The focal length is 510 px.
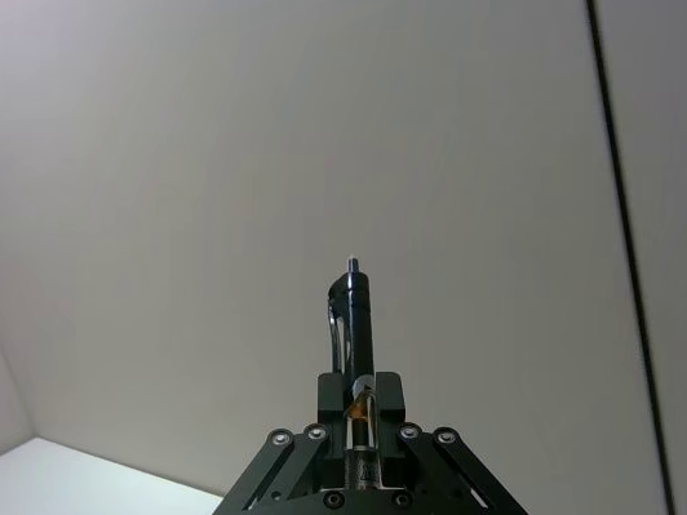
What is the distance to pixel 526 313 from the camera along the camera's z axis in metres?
0.305

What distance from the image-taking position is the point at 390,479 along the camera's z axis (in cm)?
14.5

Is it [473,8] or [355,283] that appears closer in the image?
[355,283]

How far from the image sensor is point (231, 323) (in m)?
0.467

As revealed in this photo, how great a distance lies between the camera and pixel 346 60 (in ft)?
1.067

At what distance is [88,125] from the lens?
0.510 metres

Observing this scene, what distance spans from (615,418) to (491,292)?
0.328 ft

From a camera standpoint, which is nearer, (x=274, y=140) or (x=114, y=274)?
(x=274, y=140)

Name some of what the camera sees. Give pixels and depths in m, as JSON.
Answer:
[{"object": "pen", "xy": [353, 316], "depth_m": 0.178}]

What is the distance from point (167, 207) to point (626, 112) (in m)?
0.377

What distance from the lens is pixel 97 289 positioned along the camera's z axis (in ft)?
1.950

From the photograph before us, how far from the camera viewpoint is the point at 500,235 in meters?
0.302

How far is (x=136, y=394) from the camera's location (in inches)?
24.16

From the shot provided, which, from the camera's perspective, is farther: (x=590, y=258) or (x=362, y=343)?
(x=590, y=258)

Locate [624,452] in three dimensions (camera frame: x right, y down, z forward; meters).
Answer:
(0.164, 0.114, 0.295)

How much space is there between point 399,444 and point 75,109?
513 millimetres

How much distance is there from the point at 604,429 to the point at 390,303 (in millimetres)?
152

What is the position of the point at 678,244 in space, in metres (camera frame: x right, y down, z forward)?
(0.164, -0.006, 0.252)
